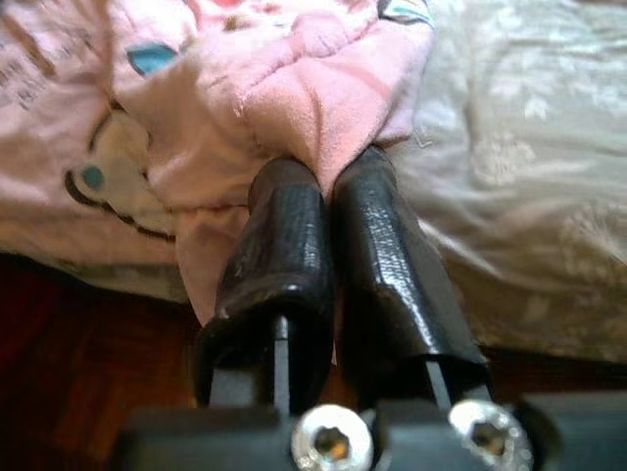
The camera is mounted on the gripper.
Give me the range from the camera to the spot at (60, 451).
79.5 centimetres
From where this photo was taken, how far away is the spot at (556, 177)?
36.5 centimetres
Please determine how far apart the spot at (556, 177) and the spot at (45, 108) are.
52.5 centimetres
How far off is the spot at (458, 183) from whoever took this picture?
37.4 centimetres
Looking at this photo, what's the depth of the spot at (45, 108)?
41.7 centimetres
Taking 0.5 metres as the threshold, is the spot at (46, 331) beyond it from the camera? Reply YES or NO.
YES
